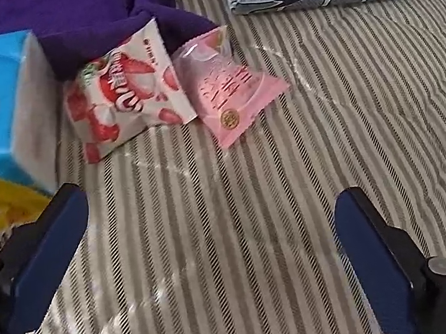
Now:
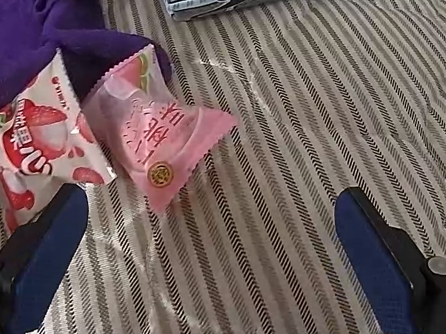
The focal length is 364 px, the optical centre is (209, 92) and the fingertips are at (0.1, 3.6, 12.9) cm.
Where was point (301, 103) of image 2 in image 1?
[333, 83]
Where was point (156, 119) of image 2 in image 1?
[231, 76]
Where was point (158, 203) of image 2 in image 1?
[225, 141]
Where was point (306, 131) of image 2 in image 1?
[336, 103]
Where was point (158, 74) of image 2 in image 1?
[228, 48]
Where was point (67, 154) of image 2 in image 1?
[155, 98]
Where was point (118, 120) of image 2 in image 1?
[196, 78]
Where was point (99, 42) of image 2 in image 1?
[178, 19]
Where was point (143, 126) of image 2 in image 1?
[221, 80]
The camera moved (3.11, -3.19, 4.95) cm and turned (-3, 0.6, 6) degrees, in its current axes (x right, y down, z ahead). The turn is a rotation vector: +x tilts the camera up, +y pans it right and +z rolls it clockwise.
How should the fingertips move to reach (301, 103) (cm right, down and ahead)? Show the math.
Same point in image 1: (333, 83)
Lens distortion: small
Without the rotation = (333, 83) rotated by (3, -0.6, -6) degrees = (327, 51)
Parallax in y = 51 − 103 = -52 px
Pixels from centre = 51 − 92 = -41 px
Depth = (focal length × move down − pixels from centre × move ahead) ÷ parallax = (364 × (-3.19) − (-41) × 4.95) ÷ (-52) = (-1161.16 − (-202.95)) ÷ (-52) = -958.21 ÷ (-52) = 18.4 cm
Right of the camera ≈ 4.8 cm
Down from the camera ≈ 0.5 cm
From the fingertips = (right, down, depth) − fingertips = (4.8, 0.5, 18.4) − (0.1, 3.6, 12.9) = (4.7, -3.1, 5.5) cm
Would closing now pinch that exact spot? no
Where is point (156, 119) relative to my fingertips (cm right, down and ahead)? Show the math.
Same point in image 1: (231, 76)
Lens distortion: small
Without the rotation = (231, 76) rotated by (3, -0.6, -6) degrees = (224, 55)
Parallax in x = 224 − 156 = 68 px
Pixels from centre = 224 − 209 = 15 px
Depth = (focal length × move right − pixels from centre × move ahead) ÷ parallax = (364 × 3.11 − 15 × 4.95) ÷ 68 = (1132.04 − 74.25) ÷ 68 = 1057.79 ÷ 68 = 15.6 cm
Right of the camera = (x − centre x) × depth ÷ focal length = (156 − 209) × 15.6 ÷ 364 = -2.3 cm
Down from the camera = (y − centre y) × depth ÷ focal length = (119 − 92) × 15.6 ÷ 364 = 1.2 cm
From the fingertips = (right, down, depth) − fingertips = (-2.3, 1.2, 15.6) − (0.1, 3.6, 12.9) = (-2.4, -2.4, 2.7) cm
Would closing now pinch that exact spot? no
